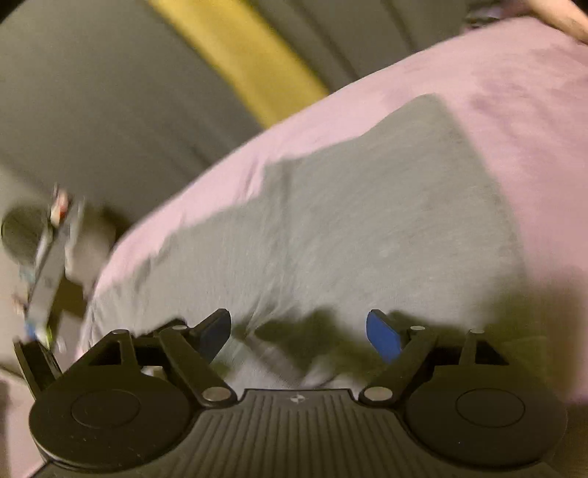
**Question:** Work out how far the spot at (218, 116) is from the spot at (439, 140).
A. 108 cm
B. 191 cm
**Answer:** A

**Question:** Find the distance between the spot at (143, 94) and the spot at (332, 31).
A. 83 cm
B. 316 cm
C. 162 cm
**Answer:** A

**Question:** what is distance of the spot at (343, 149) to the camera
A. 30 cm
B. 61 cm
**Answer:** A

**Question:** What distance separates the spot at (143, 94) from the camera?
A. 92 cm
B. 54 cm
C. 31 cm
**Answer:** A

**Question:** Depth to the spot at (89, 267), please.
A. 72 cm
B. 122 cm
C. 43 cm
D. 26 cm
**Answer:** B

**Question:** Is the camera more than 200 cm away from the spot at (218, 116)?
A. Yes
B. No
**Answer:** B

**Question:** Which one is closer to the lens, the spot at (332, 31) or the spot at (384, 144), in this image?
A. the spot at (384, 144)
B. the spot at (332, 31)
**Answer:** A

